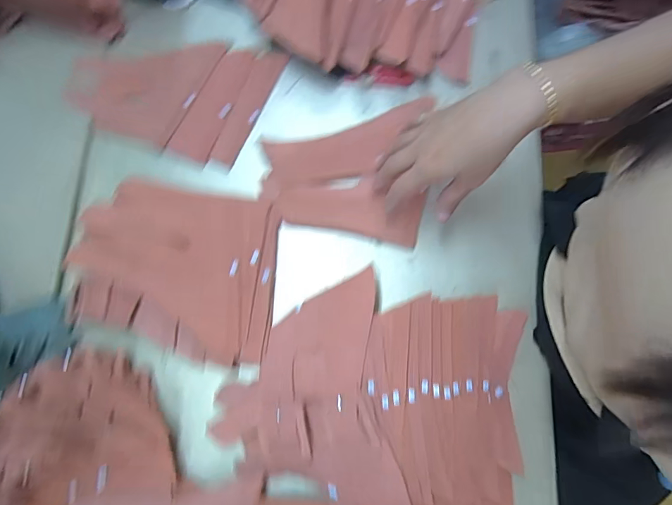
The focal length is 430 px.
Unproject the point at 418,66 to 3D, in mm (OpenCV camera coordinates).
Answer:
(95, -215, 493)

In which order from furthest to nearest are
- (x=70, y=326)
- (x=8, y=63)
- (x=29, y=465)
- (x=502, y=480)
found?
(x=8, y=63) > (x=70, y=326) > (x=502, y=480) > (x=29, y=465)

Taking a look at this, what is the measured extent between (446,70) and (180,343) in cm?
42.7

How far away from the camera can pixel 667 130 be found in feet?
0.706

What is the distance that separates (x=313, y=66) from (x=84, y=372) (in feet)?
1.296

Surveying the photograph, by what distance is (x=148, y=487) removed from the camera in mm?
393

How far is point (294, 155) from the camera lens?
1.579ft

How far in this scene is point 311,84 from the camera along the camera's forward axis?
49.1 cm

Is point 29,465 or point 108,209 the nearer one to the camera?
point 29,465

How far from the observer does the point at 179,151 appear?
0.497m

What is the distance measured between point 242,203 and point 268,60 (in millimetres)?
189

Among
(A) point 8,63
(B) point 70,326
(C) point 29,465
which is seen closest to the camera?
(C) point 29,465

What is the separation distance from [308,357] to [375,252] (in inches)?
5.37

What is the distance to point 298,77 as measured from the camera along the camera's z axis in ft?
1.607

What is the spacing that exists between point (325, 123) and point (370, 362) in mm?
270

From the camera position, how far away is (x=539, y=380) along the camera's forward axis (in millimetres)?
427

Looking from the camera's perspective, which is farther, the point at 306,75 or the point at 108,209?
the point at 306,75

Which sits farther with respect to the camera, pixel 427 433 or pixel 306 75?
pixel 306 75

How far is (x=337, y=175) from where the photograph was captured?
0.475 meters

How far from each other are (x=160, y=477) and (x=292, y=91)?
0.421m

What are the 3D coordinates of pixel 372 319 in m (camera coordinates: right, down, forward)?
(0.035, 0.065, 0.414)

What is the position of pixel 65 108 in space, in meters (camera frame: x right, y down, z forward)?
(-0.336, -0.178, 0.528)

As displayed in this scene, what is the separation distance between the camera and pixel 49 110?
20.68 inches
